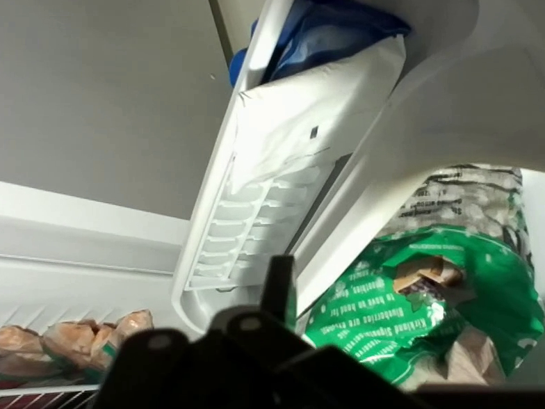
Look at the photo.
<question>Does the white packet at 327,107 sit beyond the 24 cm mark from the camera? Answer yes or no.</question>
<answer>yes</answer>
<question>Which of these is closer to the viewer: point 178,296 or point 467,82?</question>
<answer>point 467,82</answer>
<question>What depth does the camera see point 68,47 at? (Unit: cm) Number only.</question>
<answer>83.6</answer>
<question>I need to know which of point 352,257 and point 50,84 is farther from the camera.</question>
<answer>point 50,84</answer>
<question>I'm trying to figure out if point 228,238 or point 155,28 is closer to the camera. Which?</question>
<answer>point 228,238</answer>
